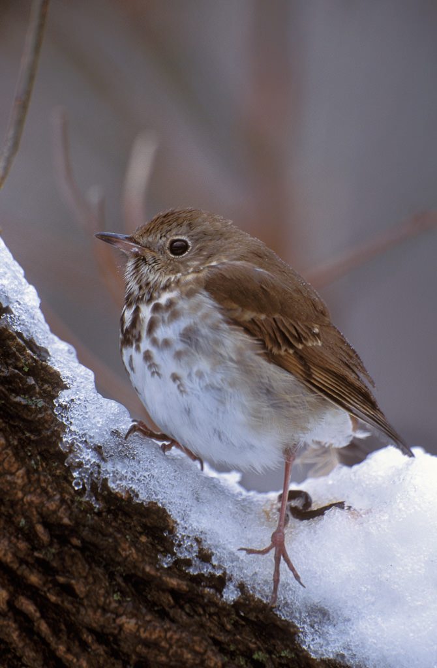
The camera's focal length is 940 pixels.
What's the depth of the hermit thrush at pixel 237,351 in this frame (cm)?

29.0 centimeters

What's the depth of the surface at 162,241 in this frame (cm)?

32.5 centimeters

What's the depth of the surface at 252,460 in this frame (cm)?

30.2 centimeters

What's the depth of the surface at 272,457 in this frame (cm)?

30.2 centimeters

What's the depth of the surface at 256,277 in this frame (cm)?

30.7 centimeters

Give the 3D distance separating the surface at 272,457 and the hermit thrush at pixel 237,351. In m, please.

0.038 meters

